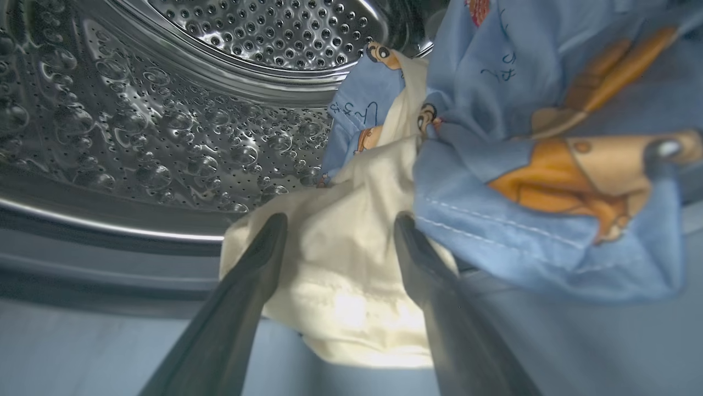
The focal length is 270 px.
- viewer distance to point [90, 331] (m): 0.096
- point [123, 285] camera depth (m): 0.108
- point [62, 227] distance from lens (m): 0.107
